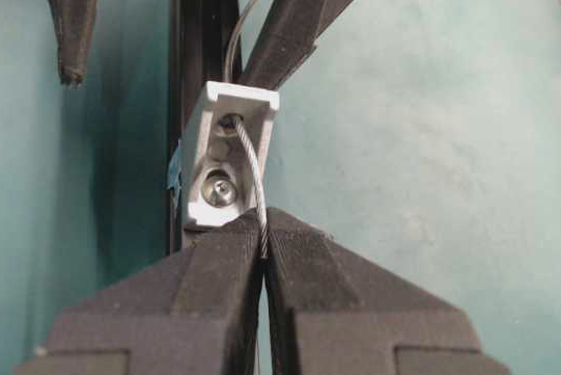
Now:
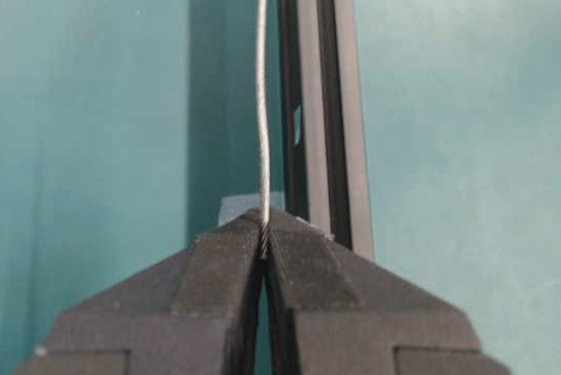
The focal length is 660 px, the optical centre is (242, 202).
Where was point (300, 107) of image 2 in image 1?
moved
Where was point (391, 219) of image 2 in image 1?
out of view
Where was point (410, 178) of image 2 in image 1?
out of view
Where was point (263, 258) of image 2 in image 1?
on the gripper
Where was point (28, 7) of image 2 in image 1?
out of view
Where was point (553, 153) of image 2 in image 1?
out of view
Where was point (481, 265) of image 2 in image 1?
out of view
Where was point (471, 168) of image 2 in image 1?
out of view
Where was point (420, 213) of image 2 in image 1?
out of view
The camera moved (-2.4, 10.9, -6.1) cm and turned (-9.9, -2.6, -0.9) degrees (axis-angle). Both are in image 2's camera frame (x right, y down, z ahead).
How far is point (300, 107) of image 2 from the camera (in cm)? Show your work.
Match in image 1: it moved, so can't triangulate
Depth by eye: about 20.0 cm
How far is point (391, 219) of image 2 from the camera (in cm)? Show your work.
Match in image 1: out of view, so can't triangulate
Depth by eye: about 23.3 cm
